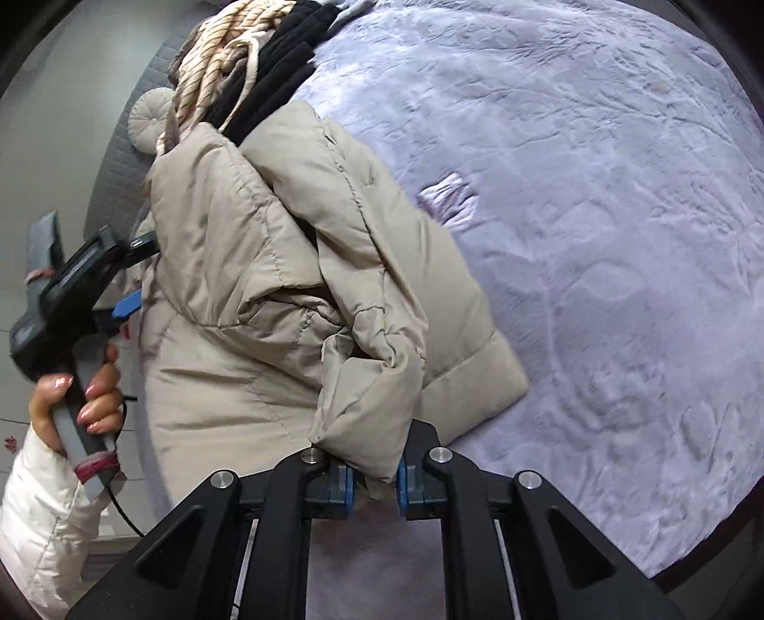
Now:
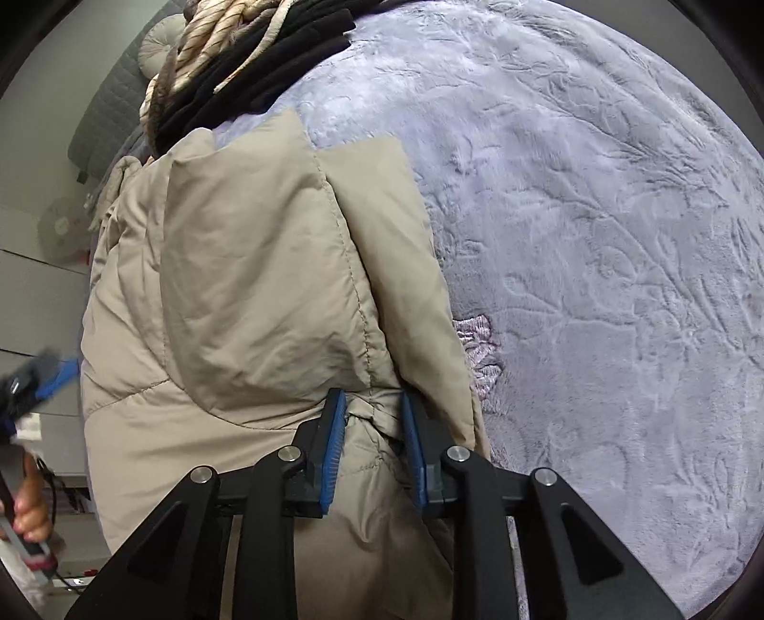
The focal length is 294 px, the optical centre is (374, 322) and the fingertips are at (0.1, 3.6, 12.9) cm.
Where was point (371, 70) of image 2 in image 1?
[338, 79]
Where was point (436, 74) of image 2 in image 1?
[383, 63]
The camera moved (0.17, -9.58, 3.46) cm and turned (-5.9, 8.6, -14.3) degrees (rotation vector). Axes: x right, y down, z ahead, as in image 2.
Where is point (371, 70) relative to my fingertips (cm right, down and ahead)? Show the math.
Same point in image 1: (338, 79)
Lens distortion: too large to triangulate
Estimated depth: about 17.6 cm
Right of the camera: about -0.3 cm
Down from the camera: about -20.9 cm
From the fingertips = (right, down, depth) - fingertips = (-0.3, -20.9, 17.6) - (0.1, 3.6, 12.9) = (-0.4, -24.5, 4.7) cm
Between the fingers? no
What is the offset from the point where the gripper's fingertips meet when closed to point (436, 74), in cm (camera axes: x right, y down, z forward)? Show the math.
Same point in image 1: (383, 63)
Lens distortion: too large to triangulate
Estimated depth: about 15.4 cm
Right of the camera: about 4.6 cm
Down from the camera: about -18.3 cm
From the fingertips = (right, down, depth) - fingertips = (4.6, -18.3, 15.4) - (0.1, 3.6, 12.9) = (4.5, -21.9, 2.5) cm
Between the fingers? no
